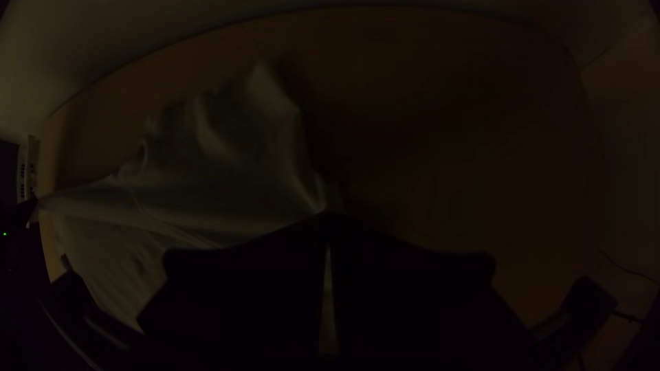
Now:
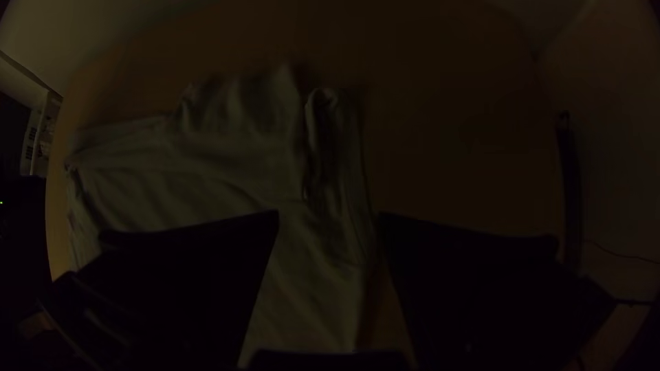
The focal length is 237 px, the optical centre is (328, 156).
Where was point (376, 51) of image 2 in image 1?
[416, 154]
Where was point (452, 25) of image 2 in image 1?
[515, 83]
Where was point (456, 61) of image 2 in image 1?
[521, 153]
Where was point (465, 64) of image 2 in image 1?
[530, 156]
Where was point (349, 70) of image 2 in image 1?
[374, 195]
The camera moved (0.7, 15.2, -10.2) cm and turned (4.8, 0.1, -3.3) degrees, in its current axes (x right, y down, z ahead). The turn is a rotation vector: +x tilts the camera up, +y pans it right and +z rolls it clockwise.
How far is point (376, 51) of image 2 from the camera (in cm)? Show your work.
Match in image 1: (416, 154)
Lens distortion: too large to triangulate
Depth by eye: about 28.0 cm
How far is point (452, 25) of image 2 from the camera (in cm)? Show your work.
Match in image 1: (515, 83)
Lens distortion: too large to triangulate
Depth by eye: about 28.6 cm
